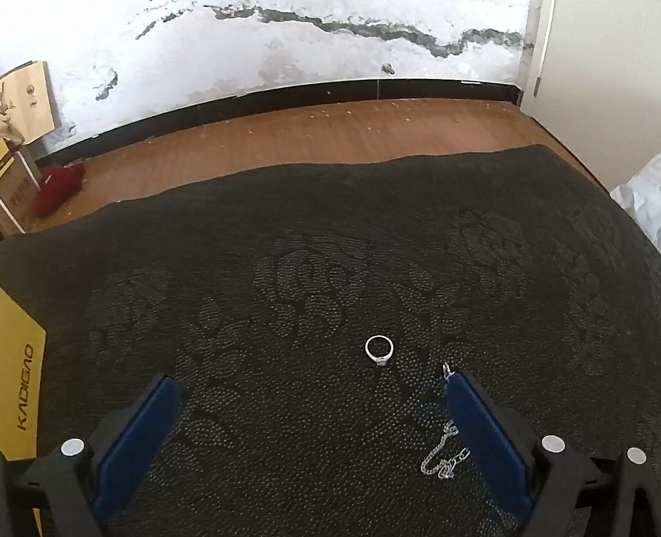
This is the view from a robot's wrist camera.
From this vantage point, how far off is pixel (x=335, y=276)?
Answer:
roughly 263 millimeters
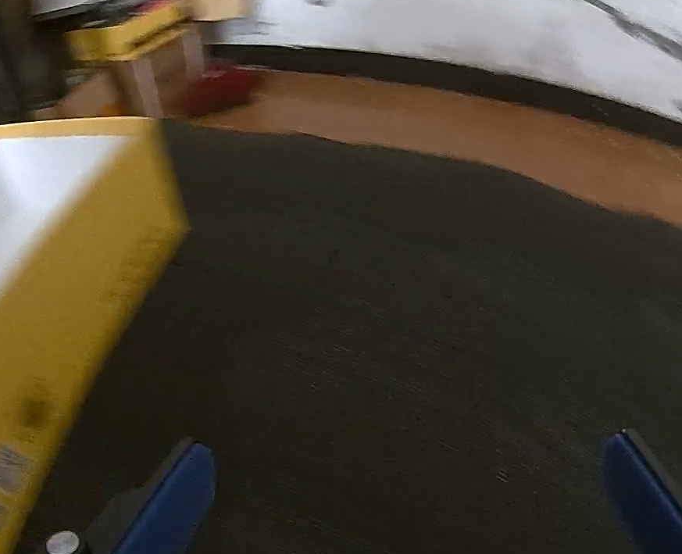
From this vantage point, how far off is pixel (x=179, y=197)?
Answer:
roughly 433 millimeters
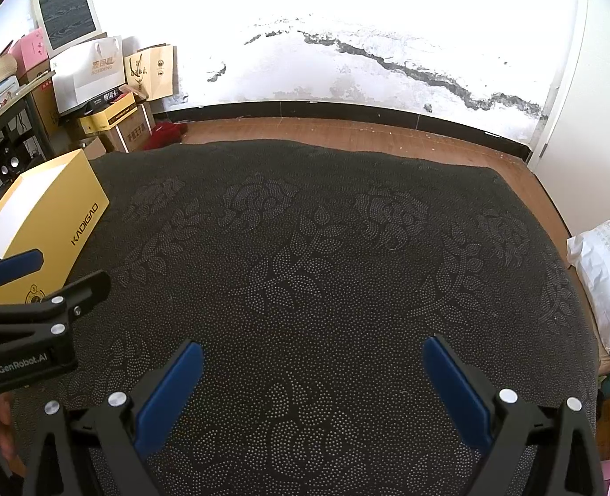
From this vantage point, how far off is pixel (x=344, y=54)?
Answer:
roughly 1144 millimeters
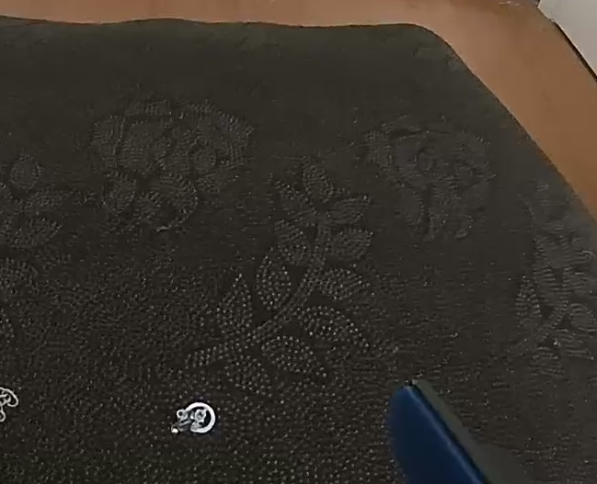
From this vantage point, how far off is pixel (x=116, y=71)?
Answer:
roughly 348 millimeters
